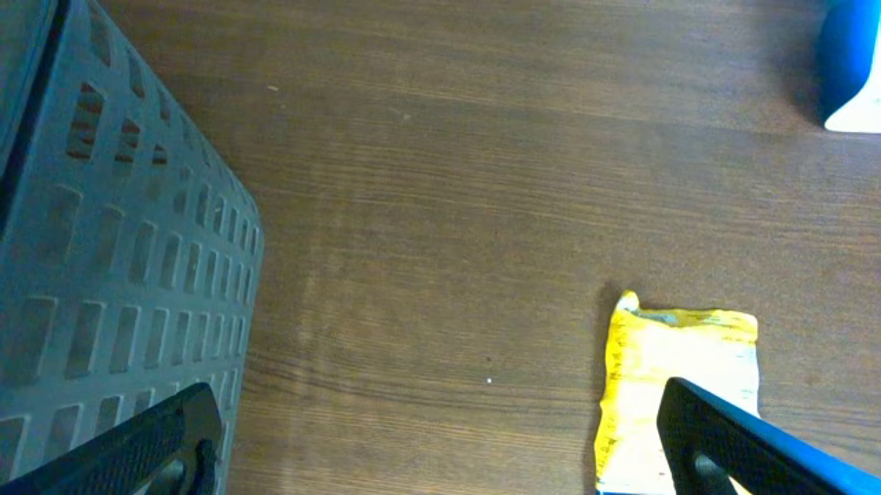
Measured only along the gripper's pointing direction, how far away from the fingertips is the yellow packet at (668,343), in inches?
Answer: about 8 inches
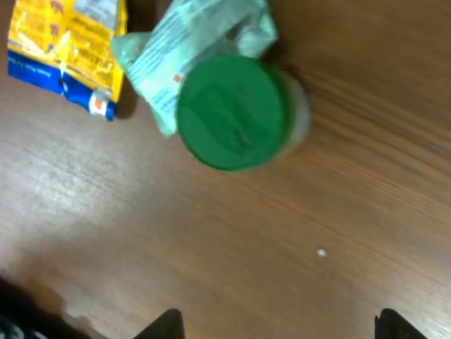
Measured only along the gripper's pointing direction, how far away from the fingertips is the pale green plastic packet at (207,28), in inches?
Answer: about 8 inches
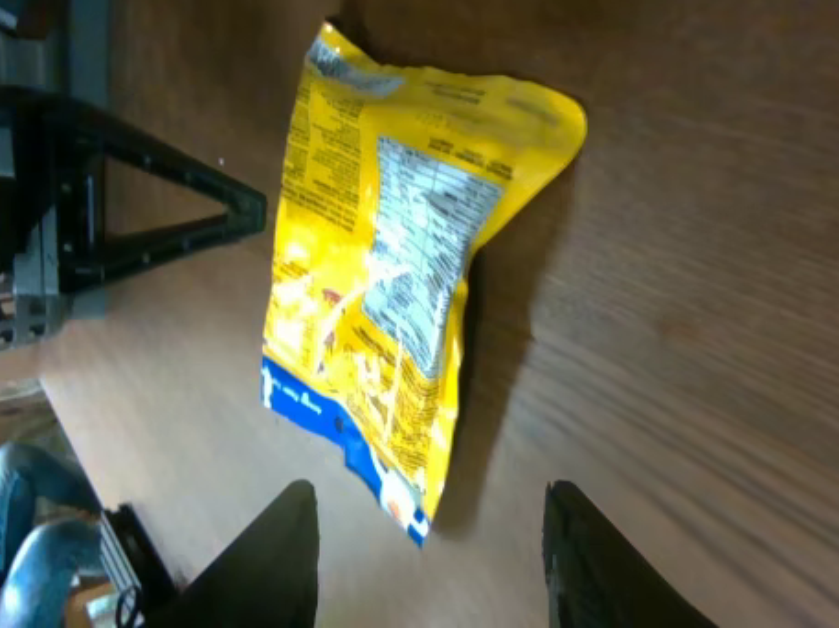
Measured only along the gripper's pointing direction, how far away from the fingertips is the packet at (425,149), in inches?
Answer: about 5 inches
